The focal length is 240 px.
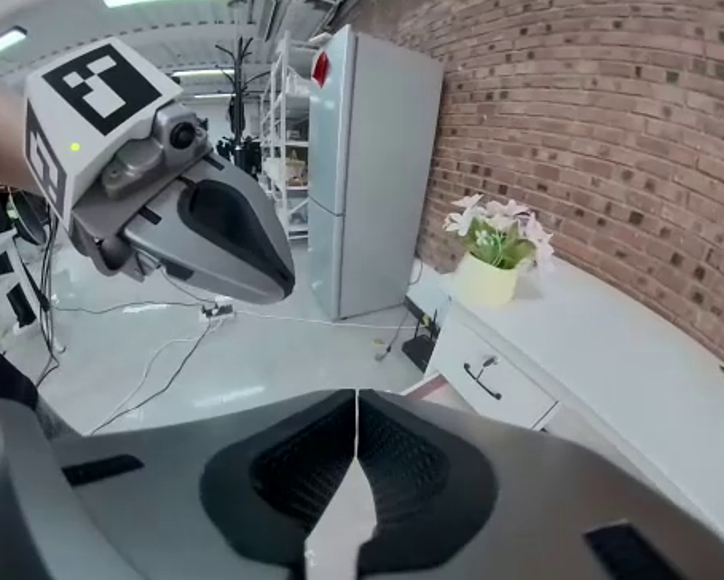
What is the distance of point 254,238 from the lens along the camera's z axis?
0.159 meters

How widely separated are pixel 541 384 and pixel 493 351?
0.125m

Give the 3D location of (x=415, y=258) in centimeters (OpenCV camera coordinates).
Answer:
(36.2, -20.9, 160.1)

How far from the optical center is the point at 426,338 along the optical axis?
4.663 feet

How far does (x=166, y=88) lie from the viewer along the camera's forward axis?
96 millimetres

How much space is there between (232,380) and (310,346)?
45.1 centimetres

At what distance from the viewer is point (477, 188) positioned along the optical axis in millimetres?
1070

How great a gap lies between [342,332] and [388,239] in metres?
0.621

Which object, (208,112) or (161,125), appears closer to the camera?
(161,125)

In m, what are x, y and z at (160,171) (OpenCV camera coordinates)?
(-0.124, -0.071, 0.111)

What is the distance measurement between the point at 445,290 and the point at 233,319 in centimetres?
137.6

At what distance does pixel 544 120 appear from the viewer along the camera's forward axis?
687 mm

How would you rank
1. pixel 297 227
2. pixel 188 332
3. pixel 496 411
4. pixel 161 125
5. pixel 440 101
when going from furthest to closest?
1. pixel 297 227
2. pixel 188 332
3. pixel 440 101
4. pixel 496 411
5. pixel 161 125

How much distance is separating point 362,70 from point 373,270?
105.1 centimetres

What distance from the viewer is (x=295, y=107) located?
2145 mm

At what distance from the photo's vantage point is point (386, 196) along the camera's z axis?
1220 millimetres

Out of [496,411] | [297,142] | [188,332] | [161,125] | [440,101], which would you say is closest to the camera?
[161,125]

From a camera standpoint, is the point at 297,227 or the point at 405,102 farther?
the point at 297,227

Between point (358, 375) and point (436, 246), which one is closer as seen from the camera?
point (358, 375)

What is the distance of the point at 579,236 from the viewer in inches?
27.56

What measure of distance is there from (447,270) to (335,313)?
0.726m

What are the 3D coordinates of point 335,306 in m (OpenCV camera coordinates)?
(-0.162, 0.104, 1.477)

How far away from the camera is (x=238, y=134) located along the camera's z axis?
1.405 meters
